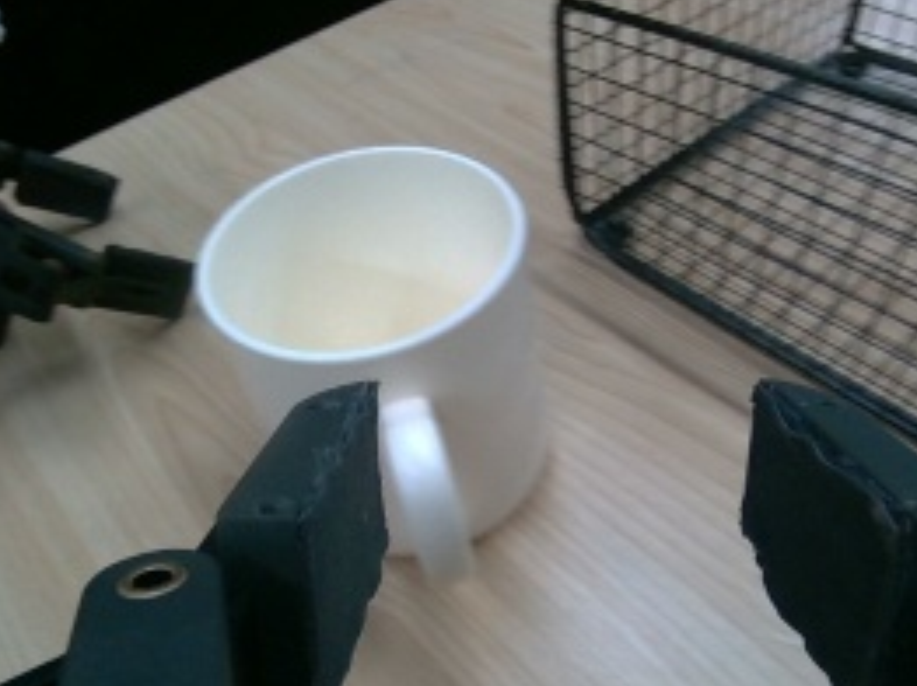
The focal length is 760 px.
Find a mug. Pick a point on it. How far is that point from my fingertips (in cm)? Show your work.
Where the fingertips would meet: pixel (562, 435), depth ≈ 11.2 cm
Mug: pixel (376, 323), depth ≈ 24.2 cm
Forward = object depth - fingertip depth = 24.2 - 11.2 = 13.0 cm
Right of the fingertips ≈ -4.9 cm
Down from the fingertips ≈ -2.8 cm
Distance = sqrt(forward^2 + right^2 + down^2) = sqrt(13.0^2 + (-4.9)^2 + (-2.8)^2) = 14.2 cm
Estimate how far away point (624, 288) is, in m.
0.297
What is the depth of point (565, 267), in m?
0.308
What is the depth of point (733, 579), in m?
0.216
